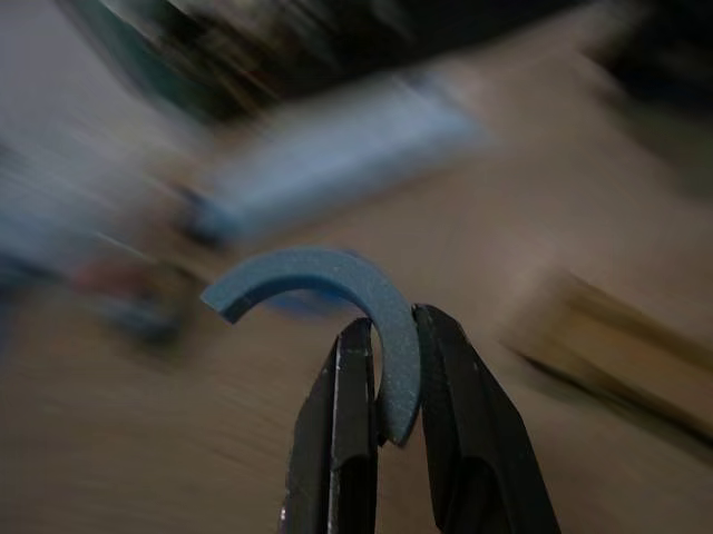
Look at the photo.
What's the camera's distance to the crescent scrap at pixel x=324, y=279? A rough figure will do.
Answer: Roughly 0.10 metres.
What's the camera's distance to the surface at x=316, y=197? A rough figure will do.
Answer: Roughly 0.32 metres.
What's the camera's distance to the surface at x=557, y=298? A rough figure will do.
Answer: Roughly 0.19 metres.
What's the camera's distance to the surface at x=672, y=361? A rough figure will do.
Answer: Roughly 0.15 metres.
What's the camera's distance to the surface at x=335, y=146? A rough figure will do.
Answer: Roughly 0.34 metres.
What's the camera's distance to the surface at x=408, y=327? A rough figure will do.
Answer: Roughly 0.09 metres.
